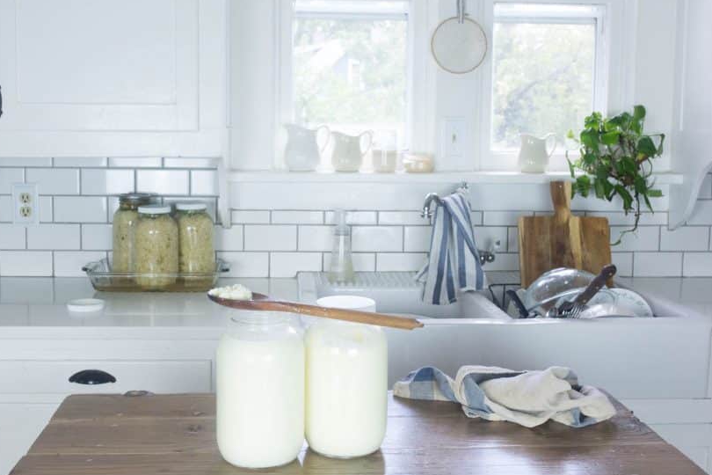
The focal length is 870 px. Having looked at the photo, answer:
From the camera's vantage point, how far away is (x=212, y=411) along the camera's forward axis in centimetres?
149

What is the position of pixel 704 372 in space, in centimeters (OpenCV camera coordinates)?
(95, 37, 239)

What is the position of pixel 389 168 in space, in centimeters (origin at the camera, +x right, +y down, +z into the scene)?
(11, -23, 287)

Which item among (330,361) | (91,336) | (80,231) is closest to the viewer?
(330,361)

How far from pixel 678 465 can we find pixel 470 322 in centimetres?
102

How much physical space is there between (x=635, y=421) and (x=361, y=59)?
179cm

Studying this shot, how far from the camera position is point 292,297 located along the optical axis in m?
2.60

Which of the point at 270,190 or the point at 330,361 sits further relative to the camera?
the point at 270,190

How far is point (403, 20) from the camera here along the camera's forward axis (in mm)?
2953

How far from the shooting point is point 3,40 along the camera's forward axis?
7.98 feet

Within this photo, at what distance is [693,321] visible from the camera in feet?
7.79

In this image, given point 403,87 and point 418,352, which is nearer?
point 418,352

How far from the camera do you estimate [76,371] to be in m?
2.27

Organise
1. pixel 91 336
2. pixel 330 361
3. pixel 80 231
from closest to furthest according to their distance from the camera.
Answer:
pixel 330 361
pixel 91 336
pixel 80 231

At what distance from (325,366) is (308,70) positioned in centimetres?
183

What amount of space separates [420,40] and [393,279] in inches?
31.8

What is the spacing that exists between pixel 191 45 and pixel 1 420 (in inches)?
44.9

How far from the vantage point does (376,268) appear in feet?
9.71

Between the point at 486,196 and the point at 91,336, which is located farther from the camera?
the point at 486,196

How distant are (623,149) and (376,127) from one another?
820mm

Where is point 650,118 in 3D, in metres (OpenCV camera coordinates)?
(1.01, -0.41, 3.00)

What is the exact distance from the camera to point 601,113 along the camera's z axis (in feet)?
9.89

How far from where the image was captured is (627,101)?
299cm
